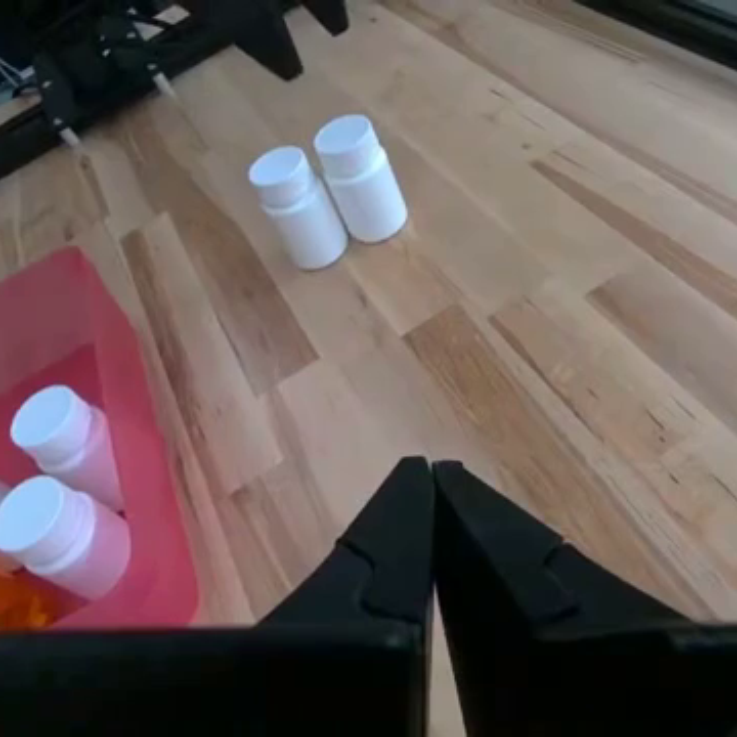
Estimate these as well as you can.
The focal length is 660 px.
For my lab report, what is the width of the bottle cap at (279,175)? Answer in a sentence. To grasp the bottle cap at (279,175), the gripper must open about 1.3 inches.
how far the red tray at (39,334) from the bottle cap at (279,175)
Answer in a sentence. The vector from the red tray at (39,334) to the bottle cap at (279,175) has a length of 7.9 inches.
